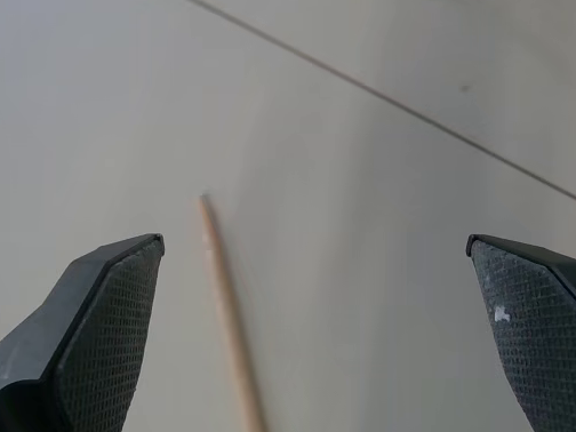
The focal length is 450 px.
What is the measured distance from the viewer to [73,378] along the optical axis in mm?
60

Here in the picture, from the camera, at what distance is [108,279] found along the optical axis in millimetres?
72

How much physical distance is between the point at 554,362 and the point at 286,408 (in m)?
0.108

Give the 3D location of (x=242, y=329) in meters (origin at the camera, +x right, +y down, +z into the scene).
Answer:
(-0.017, 0.042, 0.165)

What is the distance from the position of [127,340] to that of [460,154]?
161mm

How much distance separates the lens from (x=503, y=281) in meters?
0.090

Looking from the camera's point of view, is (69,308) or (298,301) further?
(298,301)

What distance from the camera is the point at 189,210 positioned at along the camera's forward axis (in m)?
0.170

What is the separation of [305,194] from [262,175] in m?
0.019

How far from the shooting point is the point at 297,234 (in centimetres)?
17.5

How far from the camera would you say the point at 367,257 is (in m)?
0.177

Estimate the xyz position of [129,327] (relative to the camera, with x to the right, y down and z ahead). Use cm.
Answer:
(-2.8, 2.0, 8.0)

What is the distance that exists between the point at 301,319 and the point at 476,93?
0.414 ft

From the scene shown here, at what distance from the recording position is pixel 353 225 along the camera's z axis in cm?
17.9

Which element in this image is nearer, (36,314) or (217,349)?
(36,314)

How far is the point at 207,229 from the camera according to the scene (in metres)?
0.170

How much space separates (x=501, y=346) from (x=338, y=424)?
9.0 centimetres

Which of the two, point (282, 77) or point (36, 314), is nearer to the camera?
point (36, 314)

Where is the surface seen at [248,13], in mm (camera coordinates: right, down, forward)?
(-17, -87, 192)

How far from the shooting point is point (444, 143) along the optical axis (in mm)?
194
